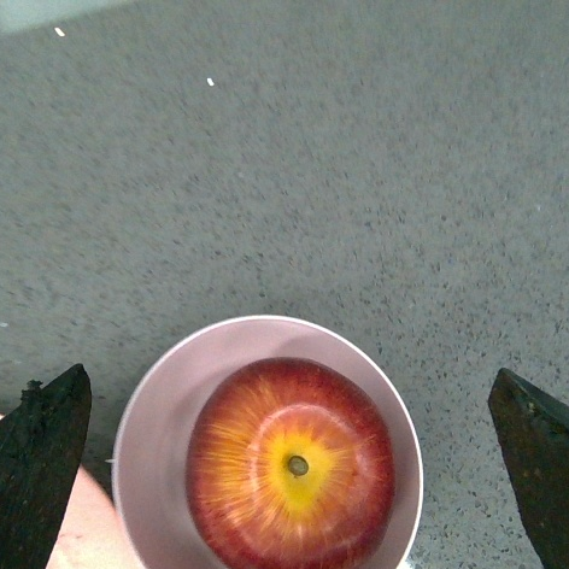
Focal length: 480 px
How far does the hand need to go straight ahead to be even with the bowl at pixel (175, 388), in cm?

Close to 8.4 cm.

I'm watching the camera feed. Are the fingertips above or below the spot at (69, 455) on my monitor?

In the picture, the fingertips are above the spot at (69, 455).

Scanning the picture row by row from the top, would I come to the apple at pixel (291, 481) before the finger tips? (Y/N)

N.

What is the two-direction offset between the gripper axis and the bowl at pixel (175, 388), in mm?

Aligning the claw with the bowl at pixel (175, 388) in the tool frame takes 39 mm to the left and 74 mm down.

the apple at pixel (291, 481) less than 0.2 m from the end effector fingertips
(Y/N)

Y.

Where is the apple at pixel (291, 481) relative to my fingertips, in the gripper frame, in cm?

You'd move 0.6 cm to the right, 6.5 cm down and 2.7 cm forward.

